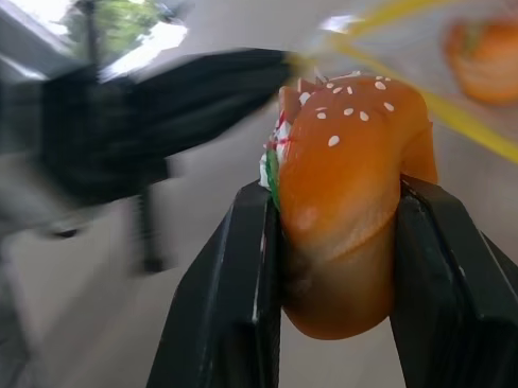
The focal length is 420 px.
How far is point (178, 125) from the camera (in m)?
0.181
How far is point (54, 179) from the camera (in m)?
0.173
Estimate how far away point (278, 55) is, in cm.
18.3
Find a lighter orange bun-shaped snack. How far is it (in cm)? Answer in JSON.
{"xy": [352, 133], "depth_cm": 7.5}
